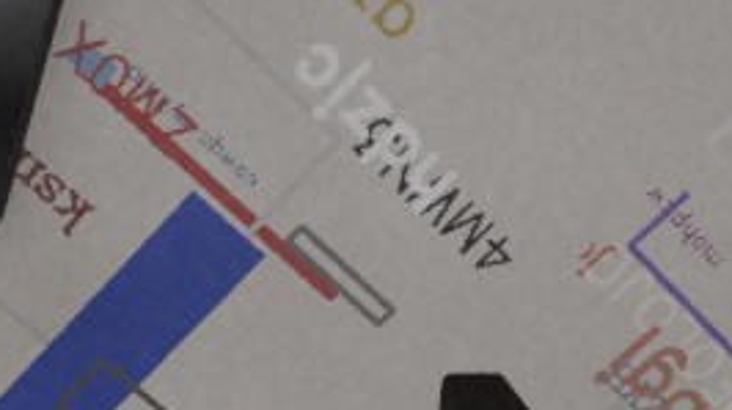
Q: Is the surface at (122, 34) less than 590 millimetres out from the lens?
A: yes
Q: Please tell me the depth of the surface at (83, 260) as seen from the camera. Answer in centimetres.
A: 26 centimetres
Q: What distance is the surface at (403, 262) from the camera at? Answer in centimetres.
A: 28 centimetres
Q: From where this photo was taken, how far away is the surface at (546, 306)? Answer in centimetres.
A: 29 centimetres
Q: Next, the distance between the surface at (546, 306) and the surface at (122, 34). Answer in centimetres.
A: 14 centimetres
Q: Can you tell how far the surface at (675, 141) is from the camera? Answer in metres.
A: 0.28 metres
